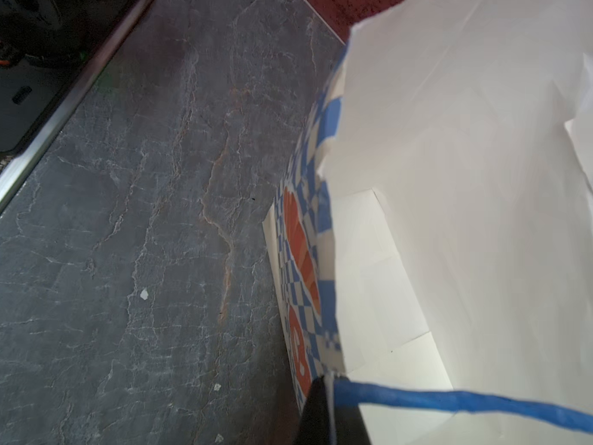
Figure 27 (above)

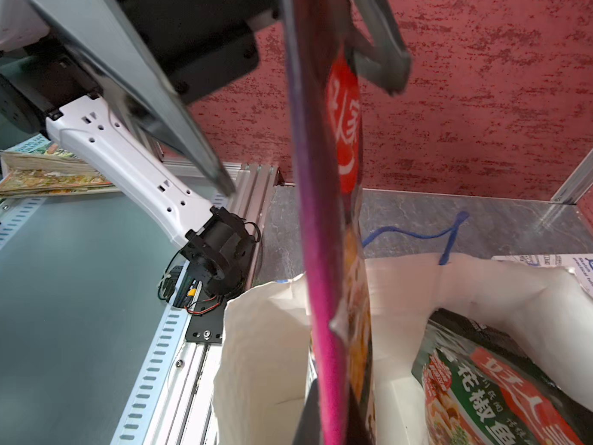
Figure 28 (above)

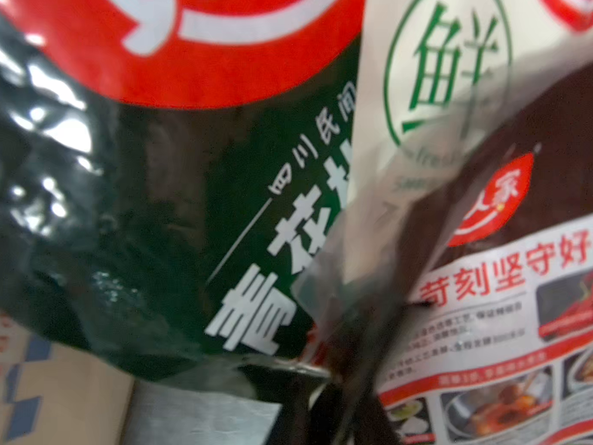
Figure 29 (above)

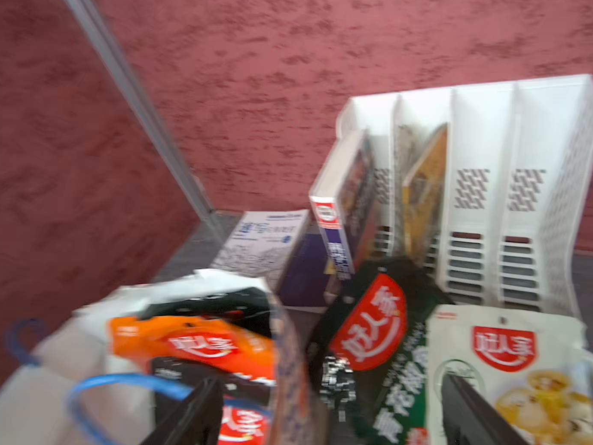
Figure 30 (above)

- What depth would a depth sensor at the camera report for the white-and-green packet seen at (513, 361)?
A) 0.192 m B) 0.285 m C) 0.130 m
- B
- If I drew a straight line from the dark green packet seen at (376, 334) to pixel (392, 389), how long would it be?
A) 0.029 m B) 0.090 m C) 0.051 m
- C
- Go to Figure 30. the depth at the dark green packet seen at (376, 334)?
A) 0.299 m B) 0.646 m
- A
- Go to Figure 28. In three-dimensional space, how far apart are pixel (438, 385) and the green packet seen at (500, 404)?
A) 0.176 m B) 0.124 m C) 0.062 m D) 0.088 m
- D
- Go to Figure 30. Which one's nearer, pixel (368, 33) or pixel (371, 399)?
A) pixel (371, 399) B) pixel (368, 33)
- A
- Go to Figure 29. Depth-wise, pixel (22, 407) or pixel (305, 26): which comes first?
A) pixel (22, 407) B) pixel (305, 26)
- B
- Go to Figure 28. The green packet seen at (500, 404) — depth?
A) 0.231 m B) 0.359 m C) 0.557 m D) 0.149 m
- A
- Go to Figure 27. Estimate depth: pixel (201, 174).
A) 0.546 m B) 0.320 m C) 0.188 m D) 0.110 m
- B
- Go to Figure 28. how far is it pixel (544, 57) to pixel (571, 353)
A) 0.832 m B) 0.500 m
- B
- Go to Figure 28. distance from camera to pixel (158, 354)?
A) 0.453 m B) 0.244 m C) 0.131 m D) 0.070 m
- A
